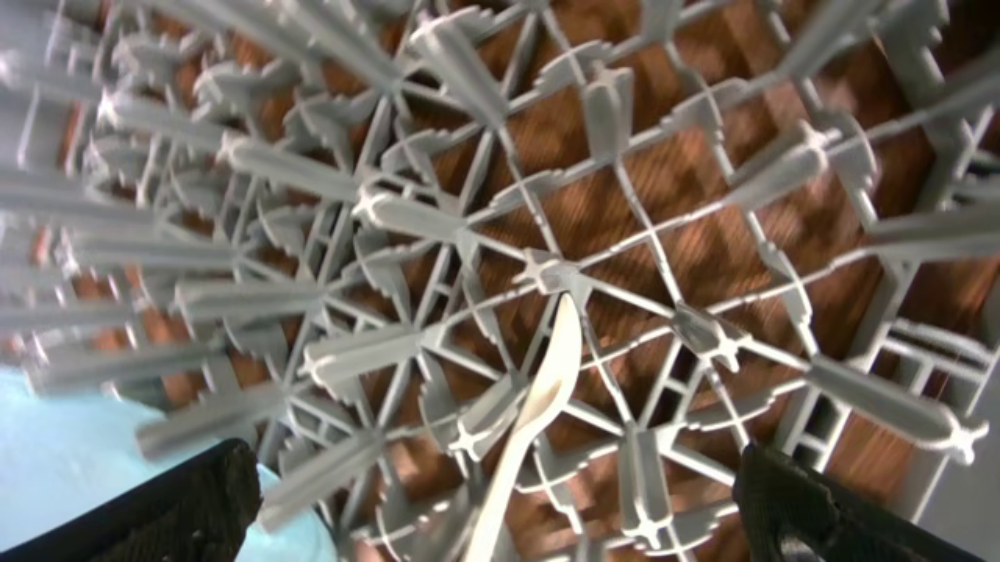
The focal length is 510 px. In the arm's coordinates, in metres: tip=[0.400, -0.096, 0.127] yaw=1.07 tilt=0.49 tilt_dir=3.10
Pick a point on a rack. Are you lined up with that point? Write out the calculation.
Rack: at (367, 203)
Going straight down, the gripper lands at: (555, 377)
Gap right in the image ≈ -0.048 m
Gap up in the image ≈ 0.057 m
Image right, in the arm's axes = (cos(yaw), sin(yaw)) = (cos(1.07), sin(1.07)) = (0.480, 0.877)
Image up, in the arm's axes = (-sin(yaw), cos(yaw)) = (-0.877, 0.480)
Move = gap right × image right + gap up × image up = -0.048 × (0.480, 0.877) + 0.057 × (-0.877, 0.480) = (-0.073, -0.015) m
Target = tip + move = (0.400, -0.096) + (-0.073, -0.015) = (0.327, -0.111) m
Length of the move = √((-0.073)² + (-0.015)²) = 0.075 m
Lined up (within 0.02 m)? 0.075 ≥ 0.02, so no
